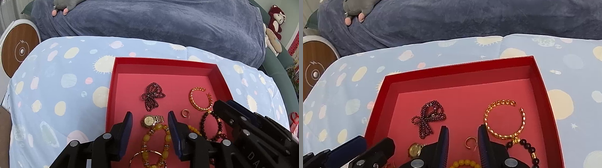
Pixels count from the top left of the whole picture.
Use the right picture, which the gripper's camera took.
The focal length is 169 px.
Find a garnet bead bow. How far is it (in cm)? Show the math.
Pixel: (429, 118)
Edges: (418, 129), (441, 105)
Apparent size = √((441 − 418)² + (129 − 105)²) = 33 px
True size ≈ 5.1 cm
Distance from the camera = focal length × true size ÷ apparent size = 169 × 5.1 ÷ 33 = 26.1 cm
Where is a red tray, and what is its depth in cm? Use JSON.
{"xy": [539, 91], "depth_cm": 21.1}
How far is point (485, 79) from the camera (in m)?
0.264
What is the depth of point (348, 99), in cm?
33.3
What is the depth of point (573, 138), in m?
0.185
